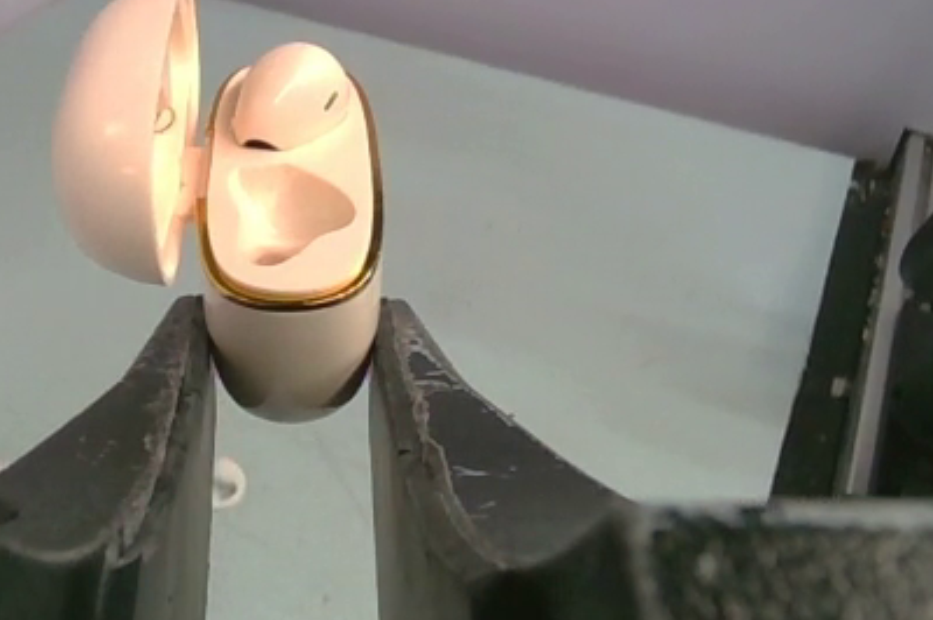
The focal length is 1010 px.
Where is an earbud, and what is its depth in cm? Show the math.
Pixel: (295, 96)
Endpoints: (239, 95), (351, 95)
Size in the image = 351 − 239 = 112 px
Real size ≈ 1.5 cm
Depth = focal length × real size ÷ size in the image = 1010 × 1.5 ÷ 112 = 13.5 cm
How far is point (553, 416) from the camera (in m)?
0.55
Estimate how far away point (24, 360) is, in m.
0.58
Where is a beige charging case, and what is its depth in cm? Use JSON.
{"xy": [281, 206], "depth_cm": 12.3}
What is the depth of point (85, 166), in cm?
10.9
